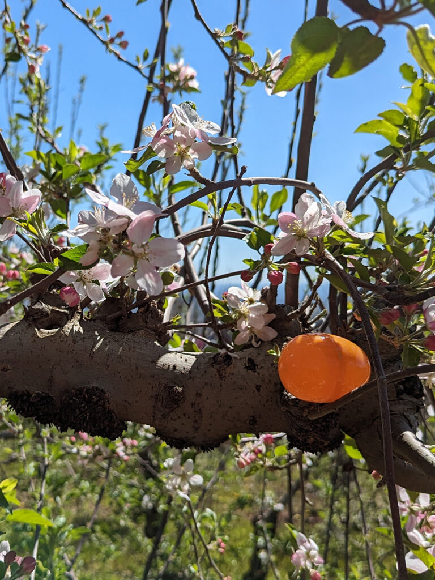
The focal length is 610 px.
What distance separates the pink and white petal @ (165, 251) from the camera?
[a] 56.4 centimetres [b] 38.0 centimetres
b
From this vantage point, how far off is the open blossom @ (146, 255)?
[a] 8.1 centimetres [b] 17.4 centimetres [c] 37.4 centimetres
c
camera to the flower cluster @ (120, 243) distance pls
[a] 56.2 centimetres [b] 84.0 centimetres [c] 37.6 centimetres
c
I want to know how far the open blossom @ (146, 255) is from the white blossom flower @ (301, 226).
[a] 26.5 centimetres [b] 13.1 centimetres [c] 6.5 centimetres [d] 3.2 centimetres
b
I'm checking: the white blossom flower @ (301, 226) further than 30 centimetres from the camera?
[a] Yes [b] No
a
Say the depth of the orange egg.
[a] 321.9 centimetres [b] 163.5 centimetres [c] 83.0 centimetres [d] 42.2 centimetres
d
